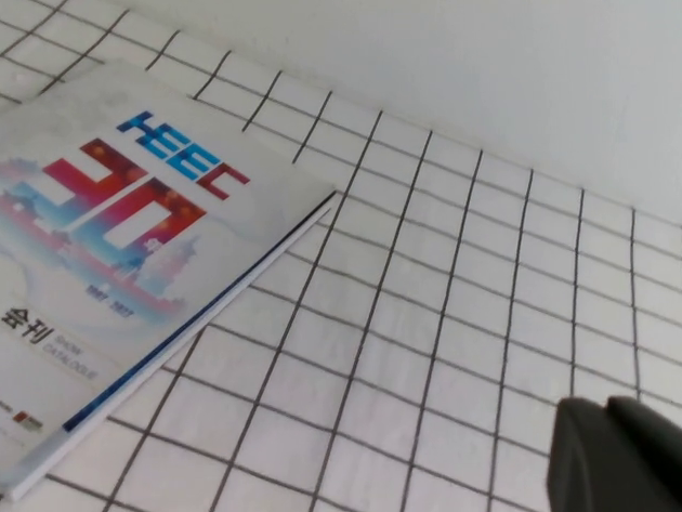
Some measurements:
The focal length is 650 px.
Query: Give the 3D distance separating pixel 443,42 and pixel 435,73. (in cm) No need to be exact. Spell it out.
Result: three centimetres
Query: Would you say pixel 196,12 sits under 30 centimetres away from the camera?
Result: no
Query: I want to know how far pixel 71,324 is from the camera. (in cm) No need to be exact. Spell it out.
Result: thirty-eight centimetres
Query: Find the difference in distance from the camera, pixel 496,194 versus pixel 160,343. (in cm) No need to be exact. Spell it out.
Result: nineteen centimetres
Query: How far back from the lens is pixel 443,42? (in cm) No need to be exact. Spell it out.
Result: fifty-four centimetres
